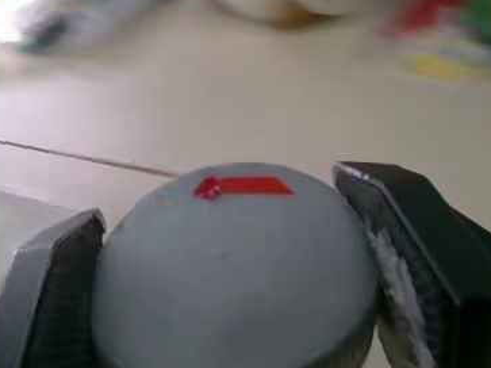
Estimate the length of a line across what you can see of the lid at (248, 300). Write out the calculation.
True size ≈ 4.2 cm
Endpoints: (94, 300), (375, 300)
Size in pixels = 375 − 94 = 281 px
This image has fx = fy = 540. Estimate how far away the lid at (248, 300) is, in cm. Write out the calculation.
Depth = focal length × true size / size in pixels = 540 × 4.2 / 281 = 8.1 cm
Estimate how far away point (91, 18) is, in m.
0.515
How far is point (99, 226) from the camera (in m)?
0.099
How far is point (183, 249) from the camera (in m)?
0.086
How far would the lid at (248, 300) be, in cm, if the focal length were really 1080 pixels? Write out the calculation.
Depth = focal length × true size / size in pixels = 1080 × 4.2 / 281 = 16.1 cm
